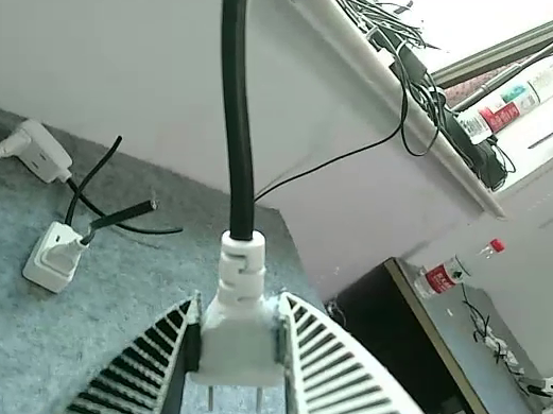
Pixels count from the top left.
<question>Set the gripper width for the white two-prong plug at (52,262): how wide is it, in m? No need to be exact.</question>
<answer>Best guess: 0.03 meters.</answer>
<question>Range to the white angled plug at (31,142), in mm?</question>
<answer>The white angled plug at (31,142) sits about 397 millimeters away.</answer>
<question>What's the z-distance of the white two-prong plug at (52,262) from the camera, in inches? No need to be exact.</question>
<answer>The white two-prong plug at (52,262) sits about 13 inches away.</answer>
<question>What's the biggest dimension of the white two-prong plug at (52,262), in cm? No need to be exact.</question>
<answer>About 5 centimeters.</answer>
